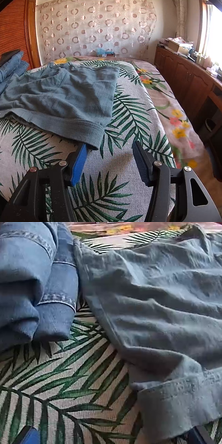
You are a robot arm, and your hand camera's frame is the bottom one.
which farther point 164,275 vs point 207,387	point 164,275
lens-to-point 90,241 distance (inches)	14.3
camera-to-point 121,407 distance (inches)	5.1
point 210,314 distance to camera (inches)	6.7
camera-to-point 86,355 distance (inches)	6.4
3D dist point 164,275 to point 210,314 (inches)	2.6
